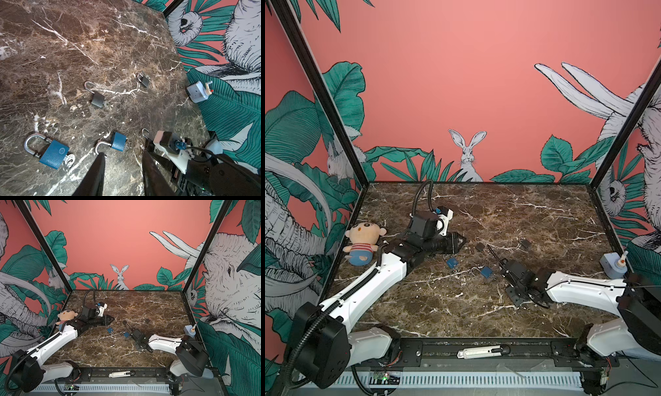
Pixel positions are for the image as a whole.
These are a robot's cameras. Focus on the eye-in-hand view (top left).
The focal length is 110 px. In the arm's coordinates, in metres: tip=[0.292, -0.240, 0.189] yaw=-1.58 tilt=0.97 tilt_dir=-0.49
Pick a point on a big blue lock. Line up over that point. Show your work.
Big blue lock: pixel (53, 153)
Where the gripper would land: (74, 147)
Offset right in the image ≈ -0.038 m
Offset up in the image ≈ -0.006 m
Image right, in the arm's axes = (cos(yaw), sin(yaw)) = (cos(-1.58), sin(-1.58)) = (-0.009, -1.000)
Image up, in the arm's axes = (-sin(yaw), cos(yaw)) = (1.000, -0.009)
Move = offset right * image right + offset up * image up = -0.038 * (-0.009, -1.000) + (-0.006) * (1.000, -0.009) = (-0.006, 0.038) m
Goal = tip + move = (0.292, -0.240) + (-0.006, 0.038) = (0.286, -0.202) m
Length of the move = sqrt((-0.006)^2 + 0.038^2) = 0.038 m
Already lined up (within 0.02 m)? 0.038 >= 0.02, so no
